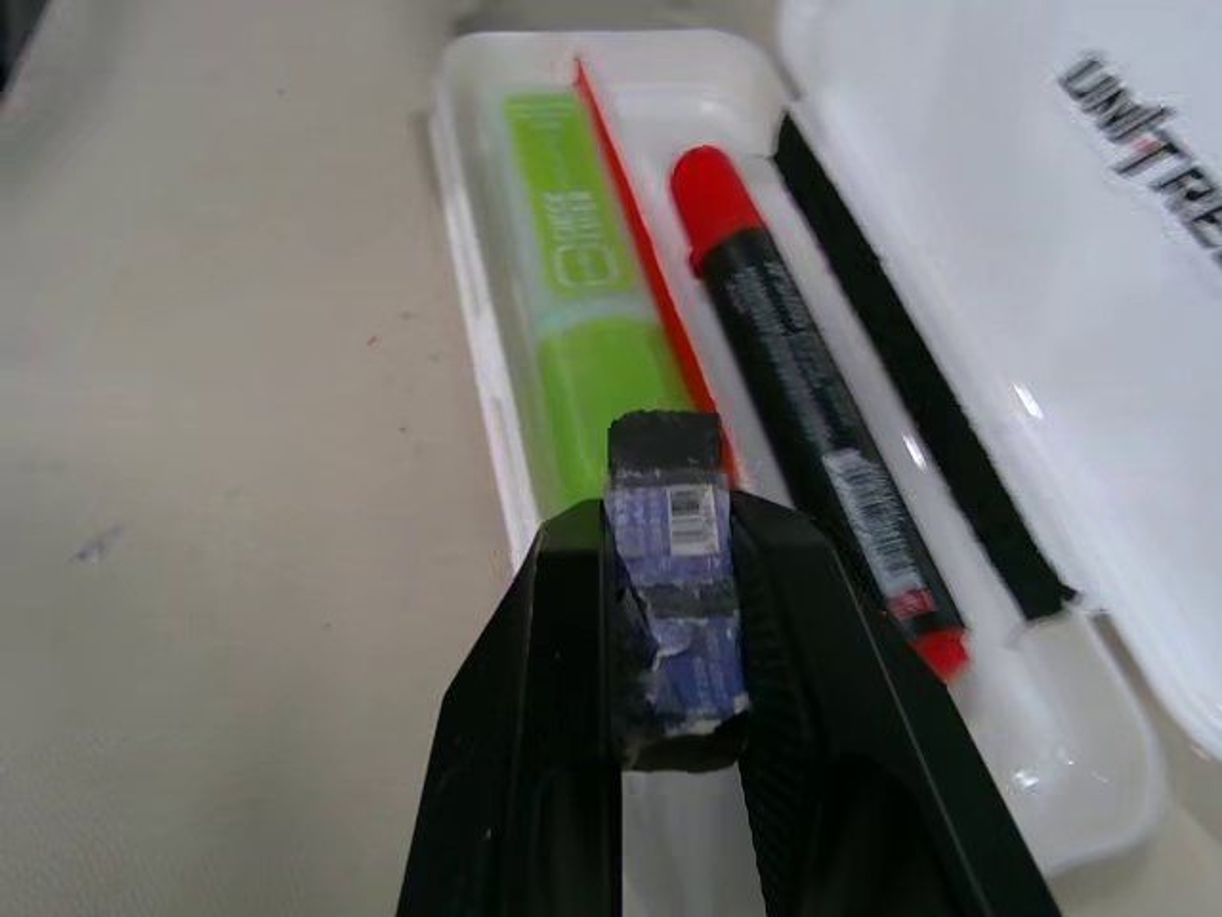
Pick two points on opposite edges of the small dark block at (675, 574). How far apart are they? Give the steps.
Real span ≈ 4.3 cm
Opposite edges: (671, 411), (681, 768)
Apparent span = √((681 − 671)² + (768 − 411)²) = 357 px
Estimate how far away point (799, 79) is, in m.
0.198
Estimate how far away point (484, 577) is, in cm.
13.9
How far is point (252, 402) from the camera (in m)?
0.154
